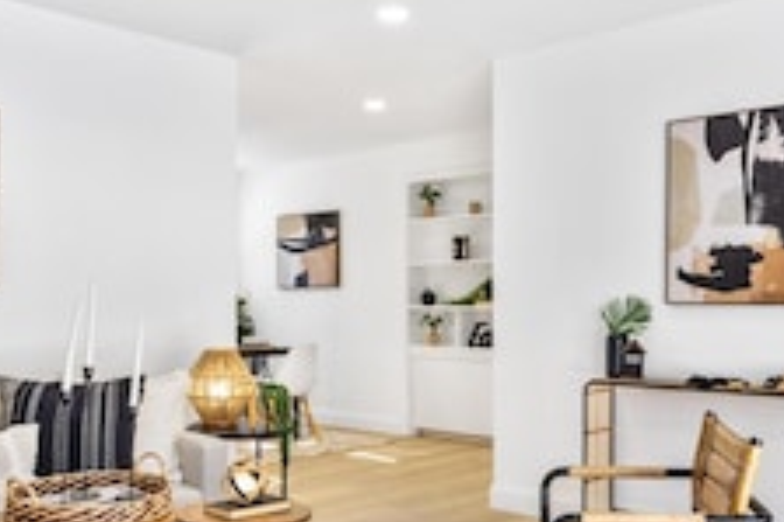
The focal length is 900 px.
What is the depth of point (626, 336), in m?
4.23
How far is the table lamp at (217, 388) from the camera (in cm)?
332.4
